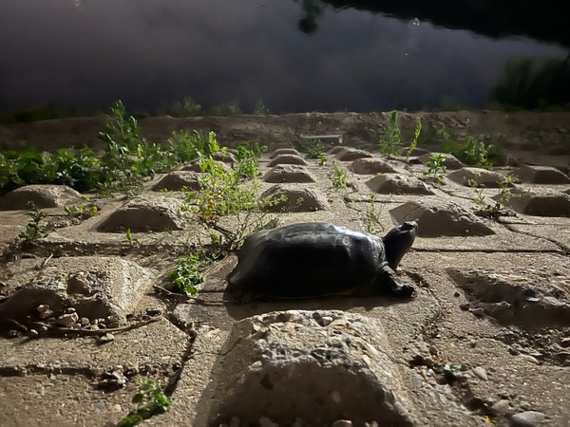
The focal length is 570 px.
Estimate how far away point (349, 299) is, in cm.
68.2
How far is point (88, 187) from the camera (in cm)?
138.4
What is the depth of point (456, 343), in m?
0.595
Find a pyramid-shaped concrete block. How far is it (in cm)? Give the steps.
Position in the image: (441, 219)
Edge pixels: (389, 211), (494, 232)
Size in the image = sqrt((494 - 389)^2 + (232 - 211)^2) = 107 px
True size: about 17.7 cm
Distance = focal length * true size / size in the image = 570 * 17.7 / 107 = 94.3 cm
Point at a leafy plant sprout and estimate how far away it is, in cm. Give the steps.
Position in the image: (390, 137)
Edge pixels: (388, 157), (395, 111)
Size in the image = sqrt((395 - 388)^2 + (157 - 111)^2) = 47 px
True size: about 17.1 cm
Distance = focal length * true size / size in the image = 570 * 17.1 / 47 = 207.4 cm
